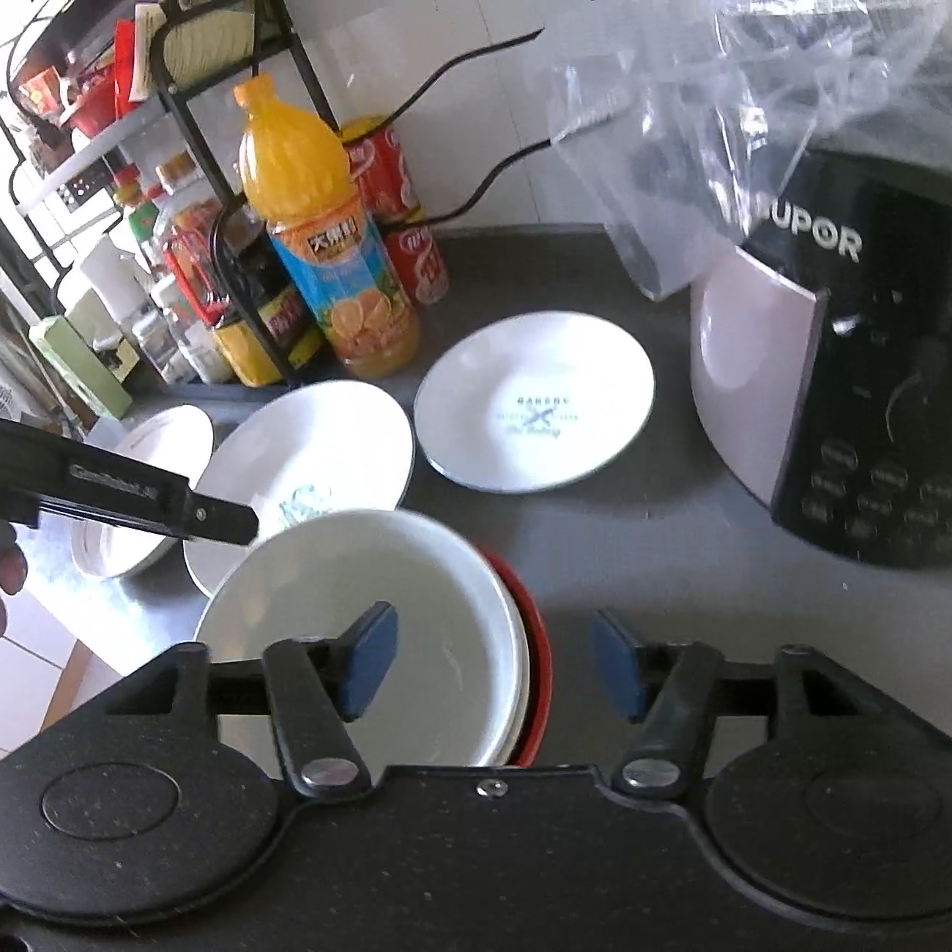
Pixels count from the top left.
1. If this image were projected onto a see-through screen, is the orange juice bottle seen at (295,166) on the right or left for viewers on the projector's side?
left
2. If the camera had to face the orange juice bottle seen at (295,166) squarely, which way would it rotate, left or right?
left
